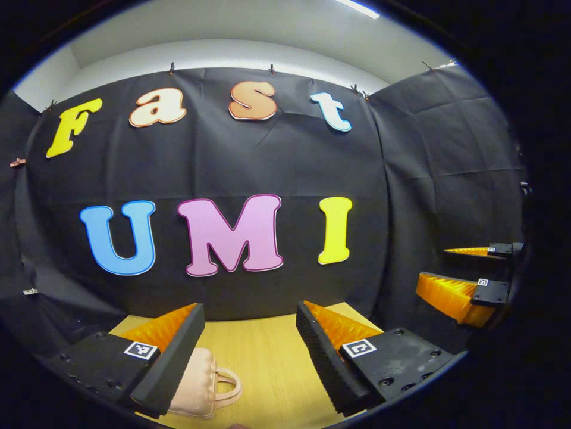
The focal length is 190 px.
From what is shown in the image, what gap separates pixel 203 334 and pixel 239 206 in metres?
0.618

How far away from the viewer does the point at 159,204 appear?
53.3 cm

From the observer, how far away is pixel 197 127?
570 millimetres

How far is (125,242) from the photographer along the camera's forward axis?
482 mm

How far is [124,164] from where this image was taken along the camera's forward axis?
18.89 inches

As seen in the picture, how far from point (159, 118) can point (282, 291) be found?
92.2cm

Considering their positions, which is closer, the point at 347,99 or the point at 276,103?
the point at 276,103

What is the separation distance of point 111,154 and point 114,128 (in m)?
0.139

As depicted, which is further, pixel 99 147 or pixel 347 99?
pixel 347 99

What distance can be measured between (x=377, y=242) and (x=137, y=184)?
1.052 metres

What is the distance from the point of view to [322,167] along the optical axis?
2.391ft

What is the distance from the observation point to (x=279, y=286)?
2.317ft

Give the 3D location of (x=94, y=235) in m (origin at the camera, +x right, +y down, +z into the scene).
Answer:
(-0.692, 0.084, 0.432)

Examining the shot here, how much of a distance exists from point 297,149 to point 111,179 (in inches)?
28.34

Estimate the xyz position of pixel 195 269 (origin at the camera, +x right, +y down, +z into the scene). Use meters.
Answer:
(-0.308, 0.218, 0.585)

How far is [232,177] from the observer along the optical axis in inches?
23.97

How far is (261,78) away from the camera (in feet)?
2.206

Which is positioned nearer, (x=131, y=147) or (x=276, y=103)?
(x=131, y=147)

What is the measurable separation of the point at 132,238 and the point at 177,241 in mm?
170

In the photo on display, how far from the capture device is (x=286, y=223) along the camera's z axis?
2.242 feet

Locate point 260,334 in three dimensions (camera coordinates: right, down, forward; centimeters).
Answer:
(-7.5, 54.5, 62.0)
